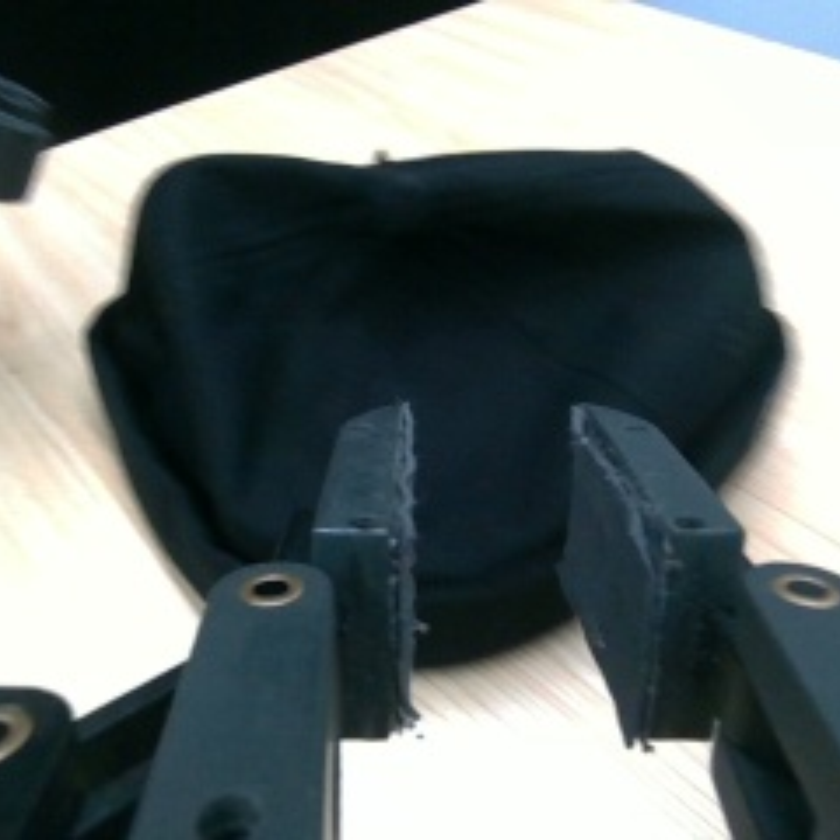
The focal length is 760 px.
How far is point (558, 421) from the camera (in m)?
0.192
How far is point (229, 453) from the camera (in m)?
0.195
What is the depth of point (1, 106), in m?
0.218
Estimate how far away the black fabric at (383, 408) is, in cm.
21.8
